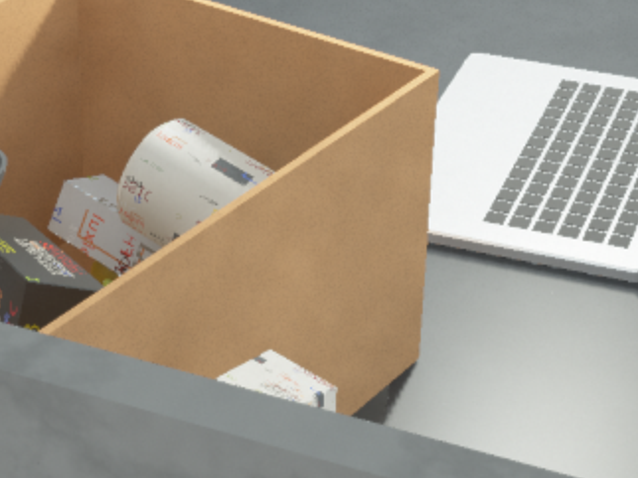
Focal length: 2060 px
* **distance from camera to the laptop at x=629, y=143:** 170 cm
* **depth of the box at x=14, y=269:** 115 cm
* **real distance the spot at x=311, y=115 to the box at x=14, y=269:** 31 cm
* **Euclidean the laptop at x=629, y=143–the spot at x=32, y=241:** 63 cm
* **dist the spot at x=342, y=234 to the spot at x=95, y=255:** 22 cm
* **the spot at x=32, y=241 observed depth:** 124 cm
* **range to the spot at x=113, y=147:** 151 cm
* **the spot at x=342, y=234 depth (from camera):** 128 cm
